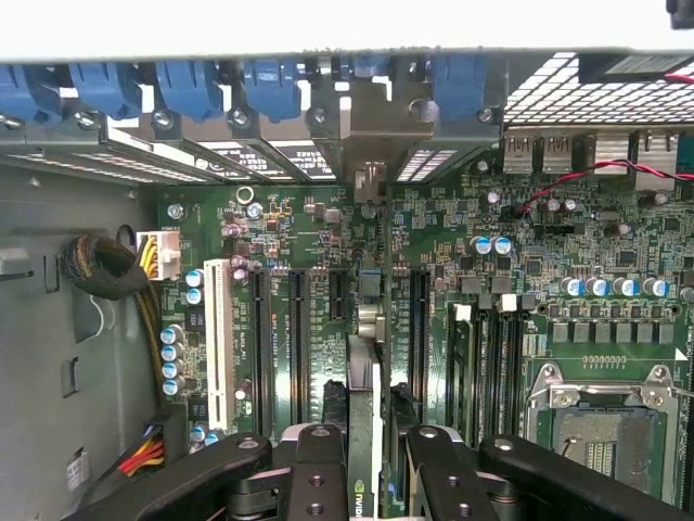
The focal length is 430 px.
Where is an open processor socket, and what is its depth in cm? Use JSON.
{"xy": [602, 424], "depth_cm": 21.7}
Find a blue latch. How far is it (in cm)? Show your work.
Position in the image: (265, 87)
Edges: (246, 94), (296, 85)
Apparent span = √((296 - 246)² + (94 - 85)²) = 51 px
Physical span ≈ 1.1 cm
Distance from the camera = focal length × physical span / apparent span = 430 × 1.1 / 51 = 9.3 cm
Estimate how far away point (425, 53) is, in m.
0.067
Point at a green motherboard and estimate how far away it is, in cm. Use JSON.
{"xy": [542, 251], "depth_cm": 21.3}
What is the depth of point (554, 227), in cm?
20.6
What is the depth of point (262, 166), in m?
0.167
